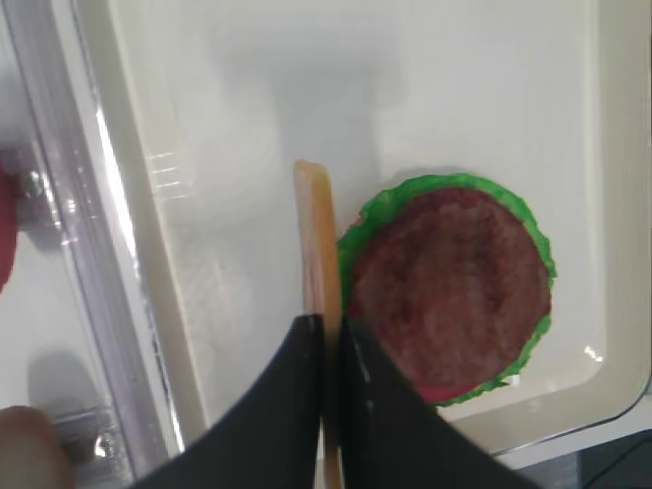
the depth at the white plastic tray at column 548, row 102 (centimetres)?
25.7
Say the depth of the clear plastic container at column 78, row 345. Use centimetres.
23.9
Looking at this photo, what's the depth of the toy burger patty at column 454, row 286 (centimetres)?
22.2
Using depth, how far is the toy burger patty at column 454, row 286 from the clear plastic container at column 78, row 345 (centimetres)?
17.8
